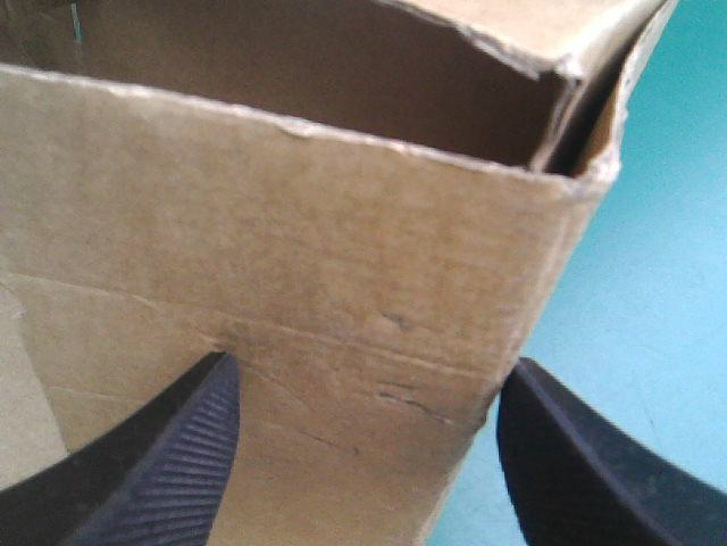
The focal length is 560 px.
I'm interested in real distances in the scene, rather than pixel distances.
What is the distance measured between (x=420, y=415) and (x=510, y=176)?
58 millimetres

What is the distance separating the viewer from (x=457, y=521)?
9.28 inches

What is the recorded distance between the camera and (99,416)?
146mm

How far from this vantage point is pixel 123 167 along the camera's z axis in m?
0.098

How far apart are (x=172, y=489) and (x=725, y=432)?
0.256 metres

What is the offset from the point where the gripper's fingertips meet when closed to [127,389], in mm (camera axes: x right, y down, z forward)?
(-58, 2, 14)

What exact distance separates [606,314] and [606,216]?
5.9 cm

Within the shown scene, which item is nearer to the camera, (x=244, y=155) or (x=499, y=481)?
(x=244, y=155)

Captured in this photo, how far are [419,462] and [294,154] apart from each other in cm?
7.7

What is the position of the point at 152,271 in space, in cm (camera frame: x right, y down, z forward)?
(-4.2, 0.5, 11.2)

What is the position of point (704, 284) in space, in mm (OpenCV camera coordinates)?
(174, 19, 287)

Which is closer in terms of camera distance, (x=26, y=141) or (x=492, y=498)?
(x=26, y=141)

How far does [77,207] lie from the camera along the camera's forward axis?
10.6 cm

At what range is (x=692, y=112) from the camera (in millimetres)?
346

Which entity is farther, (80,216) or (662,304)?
(662,304)

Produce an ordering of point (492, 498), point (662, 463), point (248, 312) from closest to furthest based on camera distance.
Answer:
point (662, 463) < point (248, 312) < point (492, 498)

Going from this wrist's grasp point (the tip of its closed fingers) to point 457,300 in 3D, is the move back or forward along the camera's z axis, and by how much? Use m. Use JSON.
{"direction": "back", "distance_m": 0.025}

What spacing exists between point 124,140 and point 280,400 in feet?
0.210

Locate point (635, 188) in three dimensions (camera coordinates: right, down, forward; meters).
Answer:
(0.154, -0.033, 0.318)

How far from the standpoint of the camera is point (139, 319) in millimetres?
121

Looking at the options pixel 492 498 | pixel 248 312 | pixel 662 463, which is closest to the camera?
pixel 662 463

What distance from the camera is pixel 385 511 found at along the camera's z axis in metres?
0.141

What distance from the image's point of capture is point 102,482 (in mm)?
71

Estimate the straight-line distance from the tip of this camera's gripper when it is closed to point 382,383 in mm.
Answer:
10

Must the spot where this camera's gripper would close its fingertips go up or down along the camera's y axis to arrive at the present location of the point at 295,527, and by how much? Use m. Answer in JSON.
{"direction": "down", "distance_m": 0.046}

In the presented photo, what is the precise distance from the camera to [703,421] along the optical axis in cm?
25.4

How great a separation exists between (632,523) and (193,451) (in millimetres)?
66
